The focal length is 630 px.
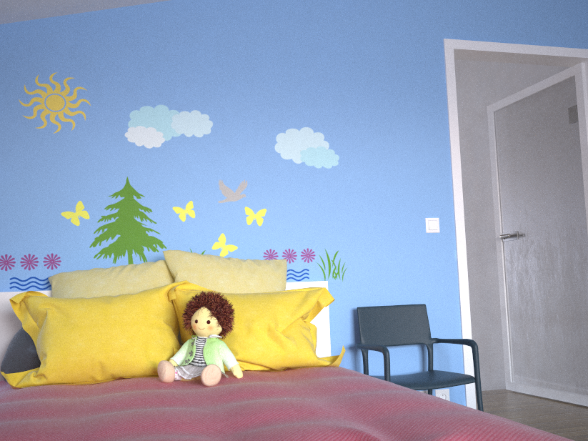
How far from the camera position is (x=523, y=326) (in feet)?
14.2

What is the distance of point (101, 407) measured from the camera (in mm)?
1736

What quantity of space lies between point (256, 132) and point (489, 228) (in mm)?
2569

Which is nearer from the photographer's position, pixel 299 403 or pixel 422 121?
pixel 299 403

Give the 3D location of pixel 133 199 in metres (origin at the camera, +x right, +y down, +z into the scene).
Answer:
(-0.76, -0.10, 3.00)

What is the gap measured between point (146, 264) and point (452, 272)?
1628 mm

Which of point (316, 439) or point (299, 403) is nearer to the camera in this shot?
point (316, 439)

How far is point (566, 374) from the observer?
3959 millimetres

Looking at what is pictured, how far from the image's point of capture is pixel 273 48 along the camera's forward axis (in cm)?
328

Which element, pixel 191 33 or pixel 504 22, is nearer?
pixel 191 33

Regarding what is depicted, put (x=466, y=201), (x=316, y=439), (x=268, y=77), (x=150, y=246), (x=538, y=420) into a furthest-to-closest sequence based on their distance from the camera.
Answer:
(x=466, y=201), (x=538, y=420), (x=268, y=77), (x=150, y=246), (x=316, y=439)

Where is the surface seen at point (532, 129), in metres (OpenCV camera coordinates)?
(1.60, -0.61, 4.27)

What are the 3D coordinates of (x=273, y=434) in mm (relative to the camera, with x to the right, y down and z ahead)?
(-41, 441, 1297)

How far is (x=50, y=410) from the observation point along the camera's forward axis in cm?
171

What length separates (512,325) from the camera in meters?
4.45

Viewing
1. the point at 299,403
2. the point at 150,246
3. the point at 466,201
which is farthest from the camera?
the point at 466,201

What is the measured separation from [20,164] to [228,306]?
133 centimetres

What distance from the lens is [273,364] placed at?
2.34 meters

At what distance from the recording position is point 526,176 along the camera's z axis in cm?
432

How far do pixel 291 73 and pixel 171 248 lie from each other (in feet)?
3.60

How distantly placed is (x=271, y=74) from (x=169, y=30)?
1.80 feet

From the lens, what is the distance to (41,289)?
2.85 m

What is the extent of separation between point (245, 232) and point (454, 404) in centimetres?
163
